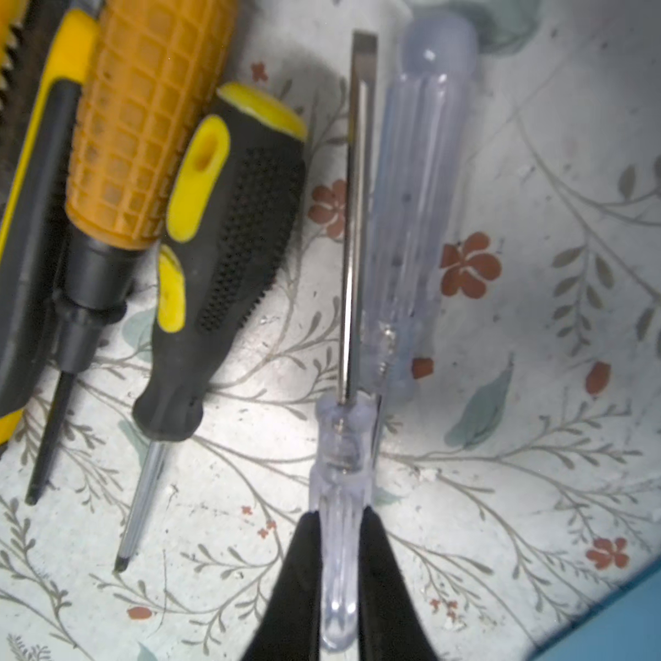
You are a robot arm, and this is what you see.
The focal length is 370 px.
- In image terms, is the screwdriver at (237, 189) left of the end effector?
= yes
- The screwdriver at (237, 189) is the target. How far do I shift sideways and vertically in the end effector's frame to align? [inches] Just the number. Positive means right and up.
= (-0.7, 3.0)
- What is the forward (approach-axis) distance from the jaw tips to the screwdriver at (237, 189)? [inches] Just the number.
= 0.5
